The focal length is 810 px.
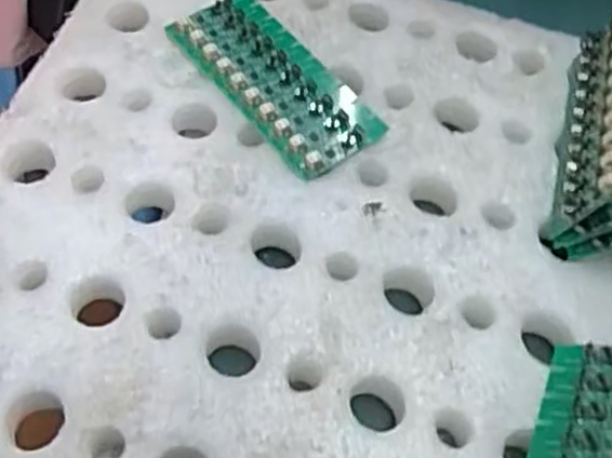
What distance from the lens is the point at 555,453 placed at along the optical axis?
0.365m

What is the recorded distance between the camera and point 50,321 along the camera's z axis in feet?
1.248

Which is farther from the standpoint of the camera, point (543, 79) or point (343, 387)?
point (543, 79)

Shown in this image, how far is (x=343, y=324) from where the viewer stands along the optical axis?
39.6 centimetres

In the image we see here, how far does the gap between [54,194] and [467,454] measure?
9.36 inches

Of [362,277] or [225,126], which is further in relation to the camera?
[225,126]

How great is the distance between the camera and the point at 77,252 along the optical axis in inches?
15.76

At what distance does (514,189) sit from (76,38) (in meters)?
0.273

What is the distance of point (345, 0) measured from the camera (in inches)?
20.30

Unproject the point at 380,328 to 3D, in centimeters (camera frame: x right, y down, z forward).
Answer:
(3.5, 4.7, 39.7)

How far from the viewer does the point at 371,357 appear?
38.9 centimetres

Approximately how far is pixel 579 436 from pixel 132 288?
212mm

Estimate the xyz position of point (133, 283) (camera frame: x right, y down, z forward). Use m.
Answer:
(-0.085, 0.026, 0.396)

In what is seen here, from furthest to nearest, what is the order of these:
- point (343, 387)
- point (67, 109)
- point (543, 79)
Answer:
point (543, 79)
point (67, 109)
point (343, 387)

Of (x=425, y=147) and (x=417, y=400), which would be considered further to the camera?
(x=425, y=147)

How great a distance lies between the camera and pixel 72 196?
0.419 meters

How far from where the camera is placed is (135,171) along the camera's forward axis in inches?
16.97

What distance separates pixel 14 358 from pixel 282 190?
0.158 m

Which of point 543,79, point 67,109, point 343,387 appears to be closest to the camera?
point 343,387

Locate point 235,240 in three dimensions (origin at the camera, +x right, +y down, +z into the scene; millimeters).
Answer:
(-37, 5, 414)

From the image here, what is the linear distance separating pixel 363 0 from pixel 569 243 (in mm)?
205

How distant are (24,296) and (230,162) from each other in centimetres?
12.8

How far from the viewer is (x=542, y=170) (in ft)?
1.517
